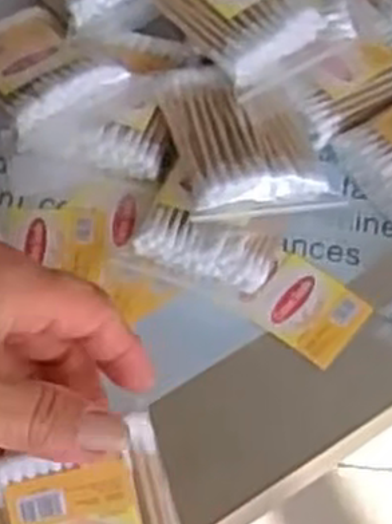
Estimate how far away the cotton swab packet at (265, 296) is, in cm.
42.6
